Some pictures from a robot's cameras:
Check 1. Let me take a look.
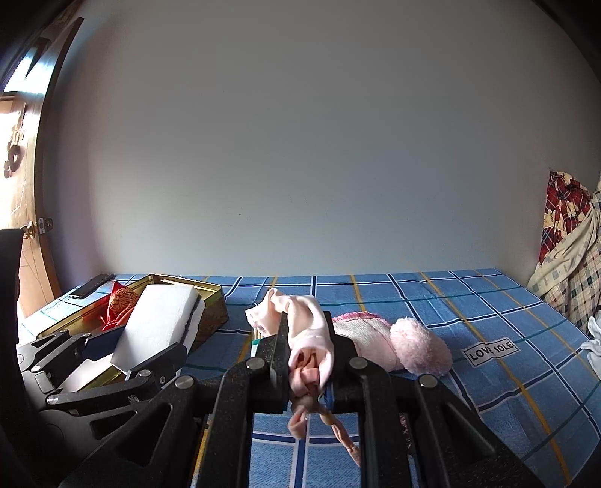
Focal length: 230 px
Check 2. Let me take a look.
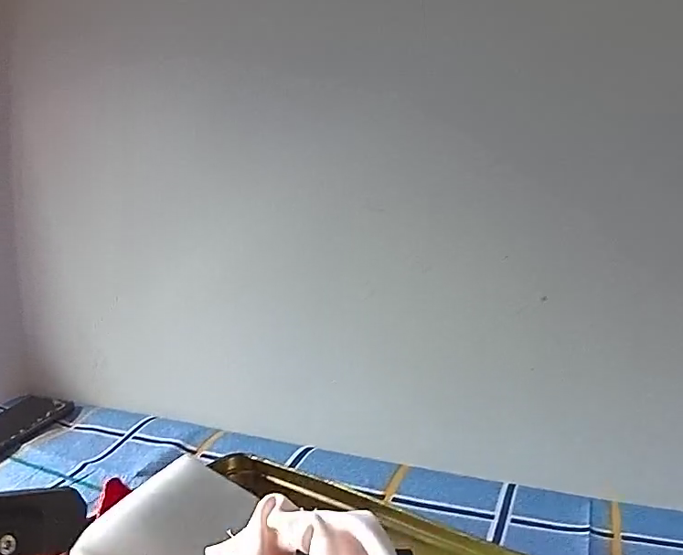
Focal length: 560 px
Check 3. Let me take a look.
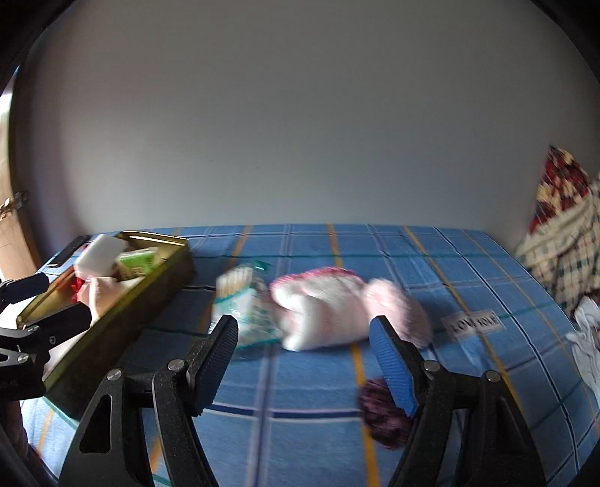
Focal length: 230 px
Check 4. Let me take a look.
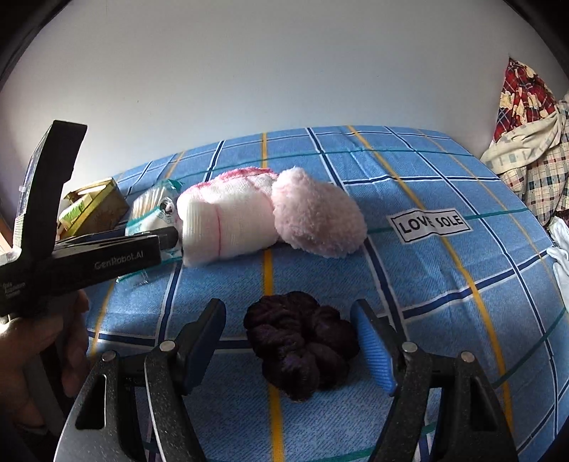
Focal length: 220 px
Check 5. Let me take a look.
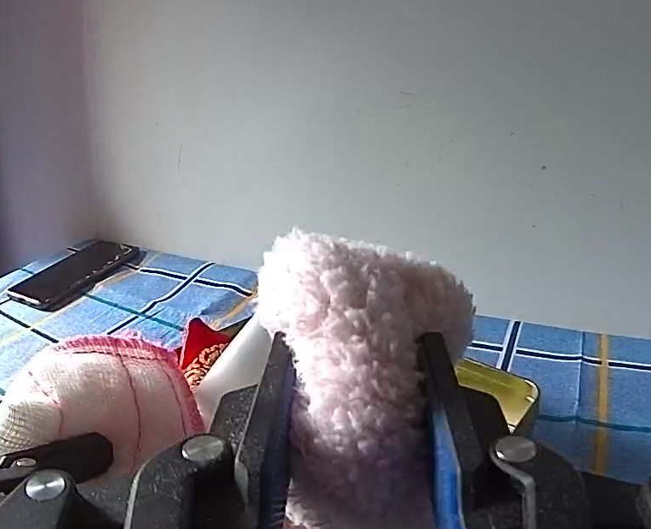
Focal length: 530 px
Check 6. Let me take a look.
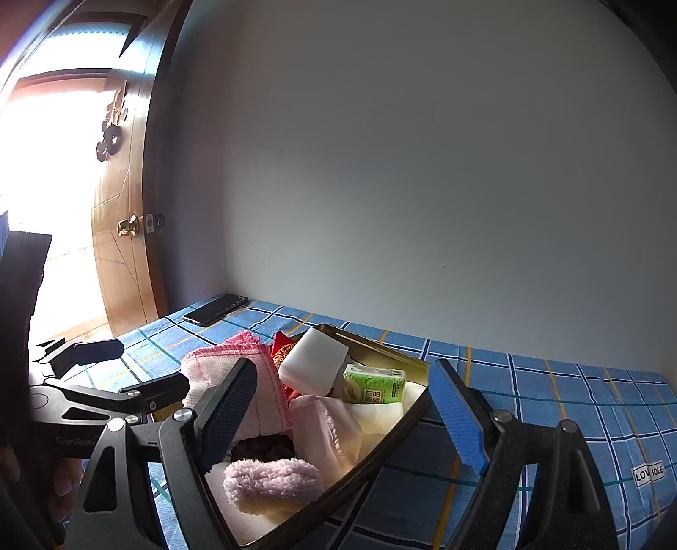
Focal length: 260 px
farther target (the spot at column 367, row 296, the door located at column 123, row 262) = The door located at column 123, row 262
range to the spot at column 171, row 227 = 0.715 m
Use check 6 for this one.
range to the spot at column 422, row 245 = 0.415 m
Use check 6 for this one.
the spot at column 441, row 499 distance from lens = 0.163 m
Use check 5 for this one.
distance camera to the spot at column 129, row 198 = 0.595 m
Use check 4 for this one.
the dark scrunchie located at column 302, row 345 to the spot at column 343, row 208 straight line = 0.092 m
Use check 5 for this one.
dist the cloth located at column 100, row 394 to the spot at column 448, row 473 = 0.171 m
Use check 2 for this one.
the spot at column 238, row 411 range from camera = 0.454 m
